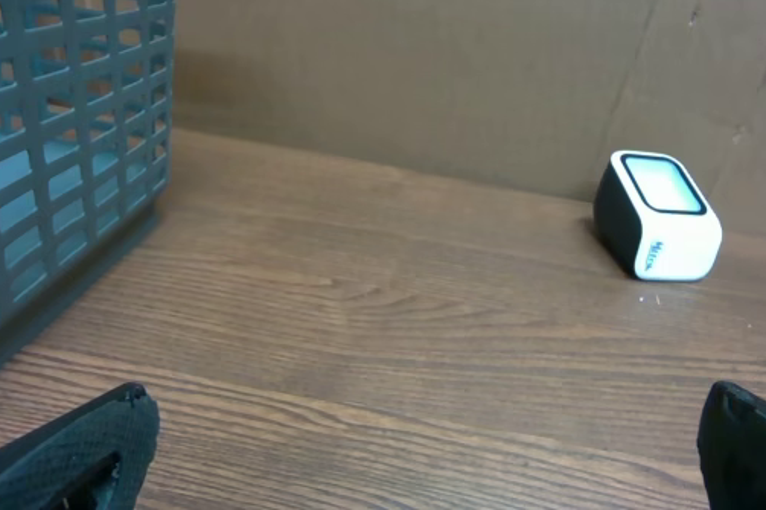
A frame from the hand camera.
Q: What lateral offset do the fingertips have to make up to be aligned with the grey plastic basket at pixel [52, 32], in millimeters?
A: 184 millimeters to the left
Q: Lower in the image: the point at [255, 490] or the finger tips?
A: the point at [255, 490]
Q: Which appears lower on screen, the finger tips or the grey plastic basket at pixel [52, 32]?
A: the finger tips
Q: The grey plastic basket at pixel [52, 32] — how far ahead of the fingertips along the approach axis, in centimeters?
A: about 19.5 centimeters
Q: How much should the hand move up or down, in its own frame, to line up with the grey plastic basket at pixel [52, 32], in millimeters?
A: 57 millimeters up
